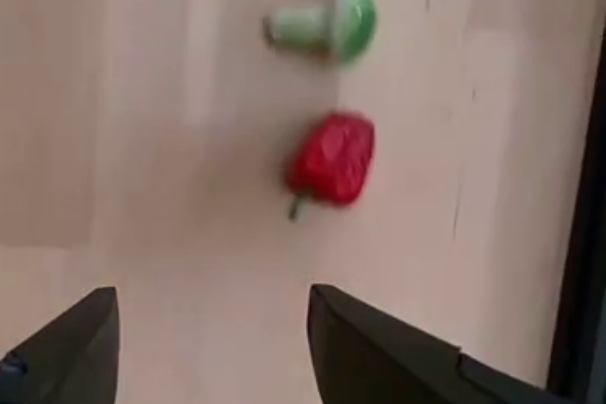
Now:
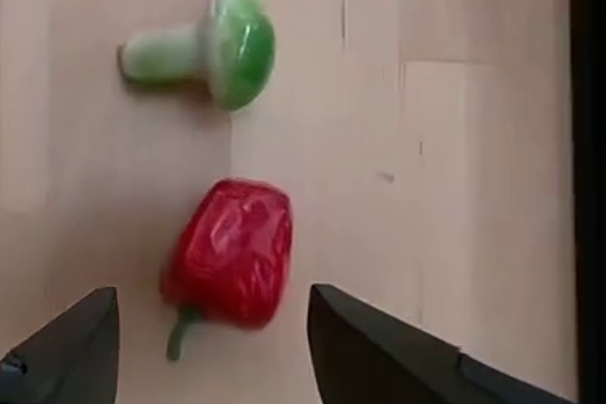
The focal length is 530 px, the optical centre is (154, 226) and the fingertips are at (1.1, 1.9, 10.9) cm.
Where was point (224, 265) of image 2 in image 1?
[330, 166]
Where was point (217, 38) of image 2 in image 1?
[339, 19]
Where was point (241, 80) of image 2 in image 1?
[352, 46]
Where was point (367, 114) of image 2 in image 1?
[437, 67]
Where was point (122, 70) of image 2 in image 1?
[269, 33]
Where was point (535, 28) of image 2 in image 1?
[577, 6]
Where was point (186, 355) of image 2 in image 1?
[301, 218]
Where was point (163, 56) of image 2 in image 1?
[300, 28]
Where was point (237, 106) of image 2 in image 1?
[346, 60]
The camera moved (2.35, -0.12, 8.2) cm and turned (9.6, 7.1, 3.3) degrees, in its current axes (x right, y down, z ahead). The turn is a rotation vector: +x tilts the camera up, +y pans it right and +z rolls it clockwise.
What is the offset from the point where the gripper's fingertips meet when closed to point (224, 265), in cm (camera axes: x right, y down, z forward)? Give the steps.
Match in image 1: (330, 166)
Lens distortion: small
Corrected for the turn = (330, 166) rotated by (-9.6, -7.1, -3.3) degrees = (258, 248)
Parallax in x = 258 − 224 = 34 px
Pixels from centre = 258 − 154 = 104 px
Depth = (focal length × move right − pixels from centre × move ahead) / parallax = (530 × 2.35 − 104 × 8.2) / 34 = (1245.5 − 852.8) / 34 = 392.7 / 34 = 11.5 cm
Right of the camera = (x − centre x) × depth / focal length = (224 − 154) × 11.5 / 530 = 1.5 cm
Down from the camera = (y − centre y) × depth / focal length = (265 − 226) × 11.5 / 530 = 0.8 cm
From the fingertips = (right, down, depth) − fingertips = (1.5, 0.8, 11.5) − (1.1, 1.9, 10.9) = (0.4, -1.1, 0.6) cm
Between the fingers? maybe
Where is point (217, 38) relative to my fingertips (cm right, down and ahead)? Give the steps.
Match in image 1: (339, 19)
Lens distortion: small
Corrected for the turn = (339, 19) rotated by (-9.6, -7.1, -3.3) degrees = (252, 113)
Parallax in y = 113 − 38 = 75 px
Pixels from centre = 113 − 226 = -113 px
Depth = (focal length × move down − pixels from centre × move ahead) / parallax = (530 × (-0.12) − (-113) × 8.2) / 75 = (-63.6 − (-926.6)) / 75 = 863 / 75 = 11.5 cm
Right of the camera = (x − centre x) × depth / focal length = (217 − 154) × 11.5 / 530 = 1.4 cm
Down from the camera = (y − centre y) × depth / focal length = (38 − 226) × 11.5 / 530 = -4.1 cm
From the fingertips = (right, down, depth) − fingertips = (1.4, -4.1, 11.5) − (1.1, 1.9, 10.9) = (0.3, -6.0, 0.6) cm
Between the fingers? no
